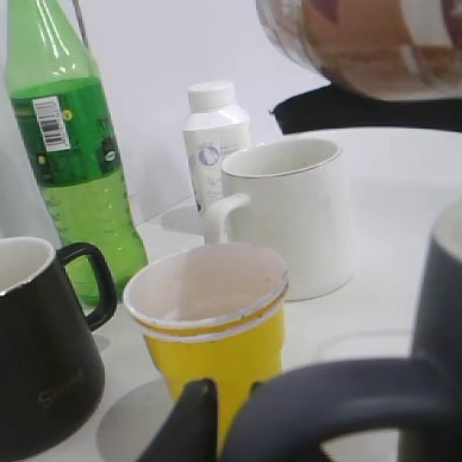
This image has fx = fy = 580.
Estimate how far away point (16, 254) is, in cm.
33.1
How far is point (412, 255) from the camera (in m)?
0.423
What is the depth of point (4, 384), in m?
0.280
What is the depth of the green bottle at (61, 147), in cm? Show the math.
True size ≈ 5.9 cm
Edge pixels: (29, 156), (115, 133)
Apparent size = √((115 − 29)² + (156 − 133)²) = 89 px
Distance from the camera = focal length × true size ÷ apparent size = 580 × 5.9 ÷ 89 = 38.4 cm
